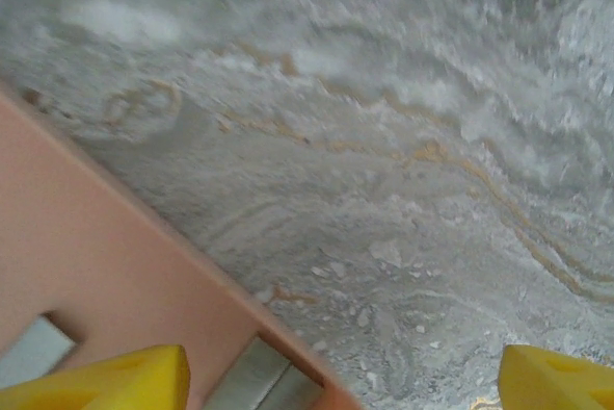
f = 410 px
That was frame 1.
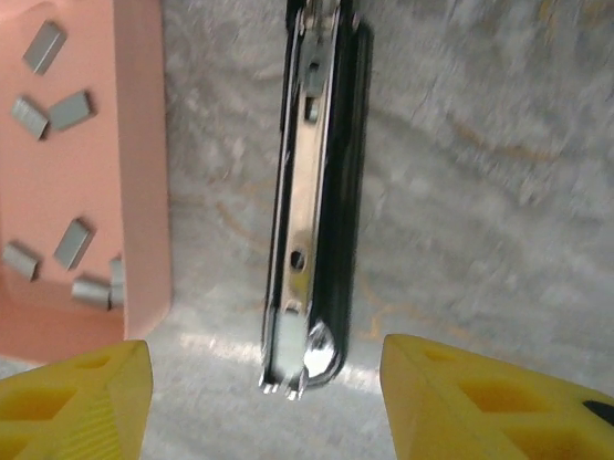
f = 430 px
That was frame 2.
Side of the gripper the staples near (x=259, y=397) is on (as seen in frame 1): left
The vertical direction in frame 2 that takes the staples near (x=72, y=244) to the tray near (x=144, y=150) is up.
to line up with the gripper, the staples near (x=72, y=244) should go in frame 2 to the right.
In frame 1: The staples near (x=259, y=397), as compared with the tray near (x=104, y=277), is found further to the right in the image.
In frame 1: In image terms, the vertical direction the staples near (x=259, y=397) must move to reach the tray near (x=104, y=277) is up.
